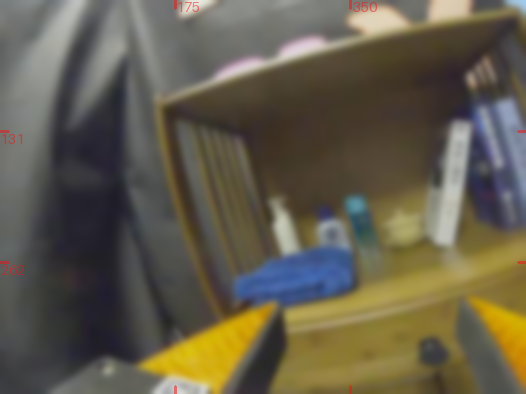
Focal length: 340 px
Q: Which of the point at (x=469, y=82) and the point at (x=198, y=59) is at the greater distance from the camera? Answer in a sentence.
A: Of the two, the point at (x=469, y=82) and the point at (x=198, y=59), the farther is the point at (x=198, y=59).
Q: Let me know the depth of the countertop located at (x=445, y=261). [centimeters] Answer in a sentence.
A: From the look of it, the countertop located at (x=445, y=261) is 45.1 centimeters from the camera.
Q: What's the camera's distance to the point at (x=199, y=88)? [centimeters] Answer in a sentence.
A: From where the picture was taken, the point at (x=199, y=88) is about 45.5 centimeters away.
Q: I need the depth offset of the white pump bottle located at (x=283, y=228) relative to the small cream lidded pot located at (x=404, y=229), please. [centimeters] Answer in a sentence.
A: The depth of the white pump bottle located at (x=283, y=228) minus the depth of the small cream lidded pot located at (x=404, y=229) comes out to 10.7 centimeters.
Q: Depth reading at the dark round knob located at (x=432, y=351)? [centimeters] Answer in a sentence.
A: The camera sees the dark round knob located at (x=432, y=351) at a depth of 33.8 centimeters.
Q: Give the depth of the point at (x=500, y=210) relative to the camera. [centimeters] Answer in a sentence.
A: From the look of it, the point at (x=500, y=210) is 47.1 centimeters from the camera.
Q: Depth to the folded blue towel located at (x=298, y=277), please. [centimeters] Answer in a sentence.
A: Looking through the camera, the folded blue towel located at (x=298, y=277) is about 47.8 centimeters away.
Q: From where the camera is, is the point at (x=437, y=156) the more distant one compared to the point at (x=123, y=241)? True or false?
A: False.
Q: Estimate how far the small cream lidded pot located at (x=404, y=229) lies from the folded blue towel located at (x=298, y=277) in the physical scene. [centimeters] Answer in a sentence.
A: The folded blue towel located at (x=298, y=277) and the small cream lidded pot located at (x=404, y=229) are 25.6 centimeters apart.
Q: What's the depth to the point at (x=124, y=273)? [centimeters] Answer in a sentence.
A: In this image, the depth of the point at (x=124, y=273) is roughly 84.4 centimeters.
